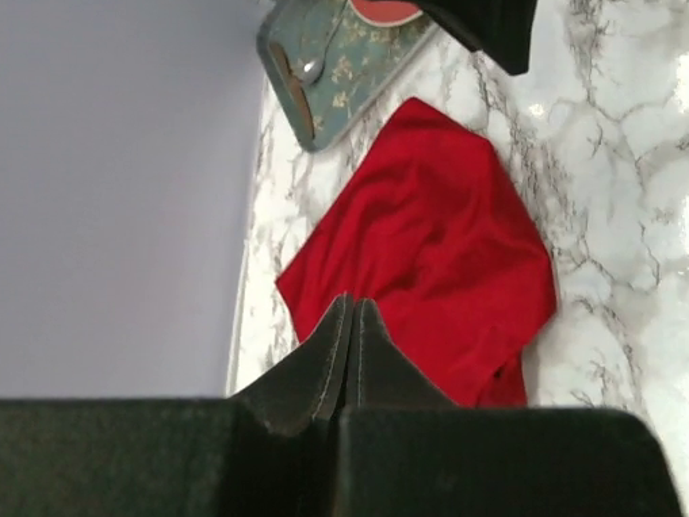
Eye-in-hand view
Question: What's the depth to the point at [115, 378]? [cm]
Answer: 68.6 centimetres

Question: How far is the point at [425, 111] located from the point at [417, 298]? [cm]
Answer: 20.9 centimetres

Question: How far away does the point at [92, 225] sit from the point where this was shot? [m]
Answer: 0.671 metres

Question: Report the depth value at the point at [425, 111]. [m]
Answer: 0.585 metres

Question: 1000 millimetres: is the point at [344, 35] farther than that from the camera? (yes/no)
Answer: No

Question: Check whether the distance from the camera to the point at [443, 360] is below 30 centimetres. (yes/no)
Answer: No

